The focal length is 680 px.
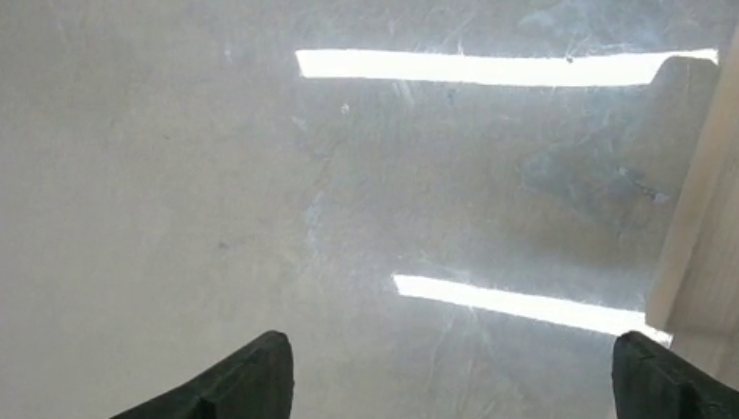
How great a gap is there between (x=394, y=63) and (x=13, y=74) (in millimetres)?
135

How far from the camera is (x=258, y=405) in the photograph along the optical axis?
123 mm

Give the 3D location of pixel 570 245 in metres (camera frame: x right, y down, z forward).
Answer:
(0.053, 0.009, 0.173)

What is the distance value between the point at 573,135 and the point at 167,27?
0.392 ft

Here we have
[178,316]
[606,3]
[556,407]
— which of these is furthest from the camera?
[178,316]

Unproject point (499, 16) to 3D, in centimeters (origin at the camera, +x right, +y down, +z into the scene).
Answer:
(3.1, -4.6, 16.5)

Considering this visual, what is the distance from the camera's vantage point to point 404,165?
0.188 meters

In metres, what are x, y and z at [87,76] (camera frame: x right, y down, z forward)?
(-0.086, -0.040, 0.227)

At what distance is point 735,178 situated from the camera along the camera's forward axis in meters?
0.150

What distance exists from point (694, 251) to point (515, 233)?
0.150ft

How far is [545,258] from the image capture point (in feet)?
0.583

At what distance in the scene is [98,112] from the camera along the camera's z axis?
0.753 ft

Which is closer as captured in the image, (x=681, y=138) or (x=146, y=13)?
(x=681, y=138)

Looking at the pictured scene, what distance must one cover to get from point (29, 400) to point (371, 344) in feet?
0.562

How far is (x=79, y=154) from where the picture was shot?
23.9 cm

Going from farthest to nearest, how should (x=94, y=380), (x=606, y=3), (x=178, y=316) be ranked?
(x=94, y=380)
(x=178, y=316)
(x=606, y=3)

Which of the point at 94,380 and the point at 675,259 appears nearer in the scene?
the point at 675,259

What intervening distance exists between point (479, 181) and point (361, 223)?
0.127ft

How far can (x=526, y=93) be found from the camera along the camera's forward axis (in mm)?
167

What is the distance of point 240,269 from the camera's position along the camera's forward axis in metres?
0.225

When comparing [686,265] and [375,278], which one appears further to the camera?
[375,278]

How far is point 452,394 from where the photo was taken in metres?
0.205

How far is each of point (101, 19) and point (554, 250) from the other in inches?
5.83
